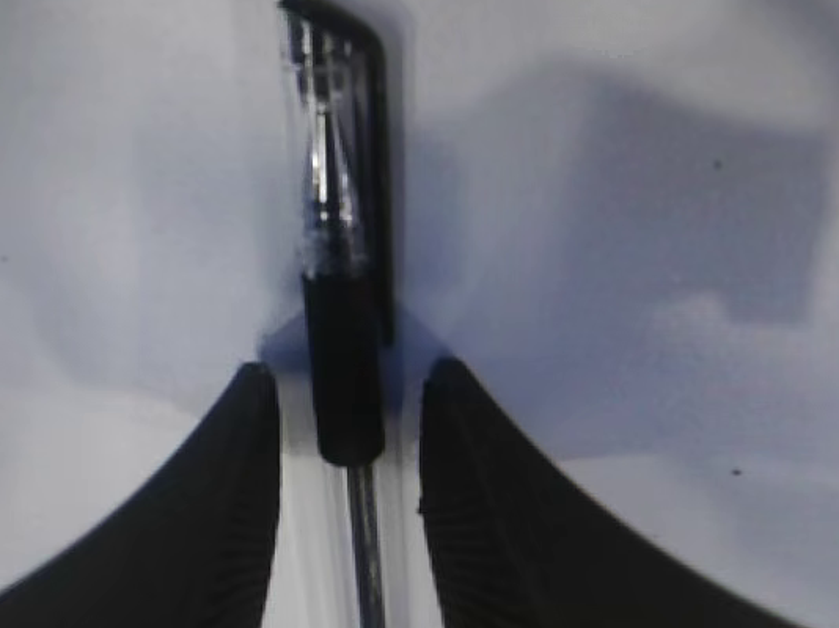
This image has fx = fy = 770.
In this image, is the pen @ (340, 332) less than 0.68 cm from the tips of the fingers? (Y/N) N
